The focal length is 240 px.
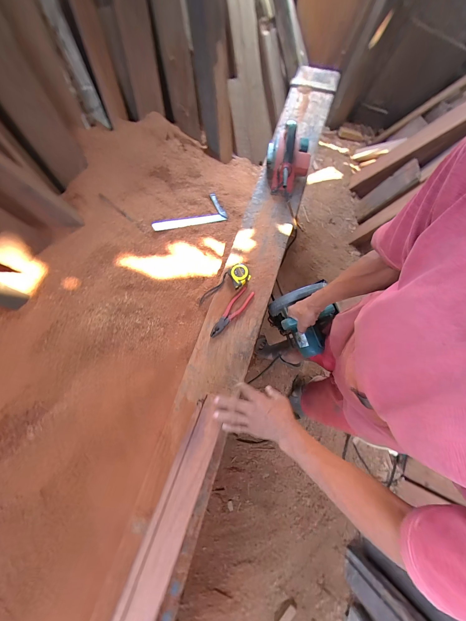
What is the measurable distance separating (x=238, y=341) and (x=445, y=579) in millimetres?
560

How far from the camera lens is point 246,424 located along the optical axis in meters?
0.53

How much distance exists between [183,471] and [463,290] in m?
0.57

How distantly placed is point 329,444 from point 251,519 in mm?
498

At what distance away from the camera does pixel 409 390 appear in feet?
0.95

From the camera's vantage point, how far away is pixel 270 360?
130.8 centimetres

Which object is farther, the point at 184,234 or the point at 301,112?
the point at 301,112

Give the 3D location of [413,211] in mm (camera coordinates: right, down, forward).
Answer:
(221, -121, 294)

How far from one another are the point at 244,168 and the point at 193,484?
135.4 cm

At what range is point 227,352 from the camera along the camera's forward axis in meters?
0.73

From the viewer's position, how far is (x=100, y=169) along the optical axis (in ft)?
2.60

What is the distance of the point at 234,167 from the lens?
121.0 cm

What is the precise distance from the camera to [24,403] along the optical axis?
0.64 m

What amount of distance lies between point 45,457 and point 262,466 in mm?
909

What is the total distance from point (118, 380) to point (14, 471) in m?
0.32

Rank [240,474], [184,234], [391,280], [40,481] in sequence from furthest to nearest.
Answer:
[240,474] > [184,234] > [40,481] > [391,280]

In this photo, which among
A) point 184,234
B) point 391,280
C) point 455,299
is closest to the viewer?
point 455,299

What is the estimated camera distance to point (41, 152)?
2.329 ft

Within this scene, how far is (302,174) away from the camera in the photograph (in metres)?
0.86

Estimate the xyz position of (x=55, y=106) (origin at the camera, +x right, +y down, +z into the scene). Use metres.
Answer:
(-0.501, -0.575, 0.677)

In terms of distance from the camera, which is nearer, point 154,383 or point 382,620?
point 154,383

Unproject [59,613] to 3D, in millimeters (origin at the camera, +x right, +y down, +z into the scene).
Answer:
(-462, 804, 638)

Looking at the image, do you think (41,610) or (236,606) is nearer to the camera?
(41,610)
